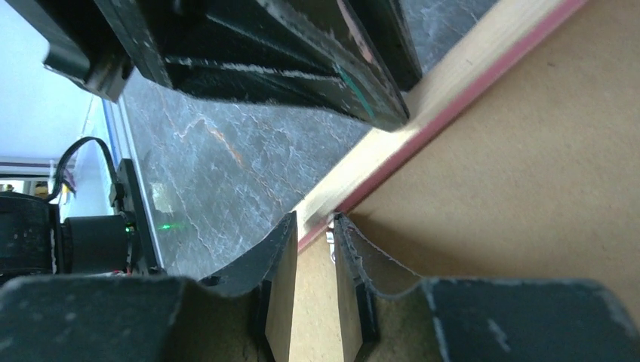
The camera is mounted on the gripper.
Can you see whether the surface at (138,251) or the surface at (607,153) is farther from the camera?
Checking the surface at (138,251) against the surface at (607,153), the farther from the camera turns out to be the surface at (138,251).
distance the surface at (156,132) and the surface at (207,52)
Use inches.
Straight-line distance, the surface at (156,132) to the surface at (207,52): 11.6 inches.
Can you tell me which is farther away, the surface at (221,40) or the surface at (156,132)?
Comparing how far the surface at (221,40) and the surface at (156,132) are from the camera, the farther is the surface at (156,132).
What's the camera-distance offset of the surface at (272,152) beyond the surface at (453,246)? Use inches.
From the camera, the surface at (272,152) is more distant than the surface at (453,246) by 3.5 inches.
In the actual world, the surface at (272,152) is how far from the surface at (221,40)? Use inches.
The estimated distance from the surface at (221,40) to the surface at (272,152) is 4.8 inches.
Give an estimate of the distance between the surface at (453,246) and the surface at (607,153). Use inches.
The actual distance between the surface at (453,246) and the surface at (607,153) is close to 2.1 inches.
Checking: how far is the surface at (207,52) from my camera right now? Use inches.
Along the camera's viewing axis, the surface at (207,52) is 3.5 inches out.
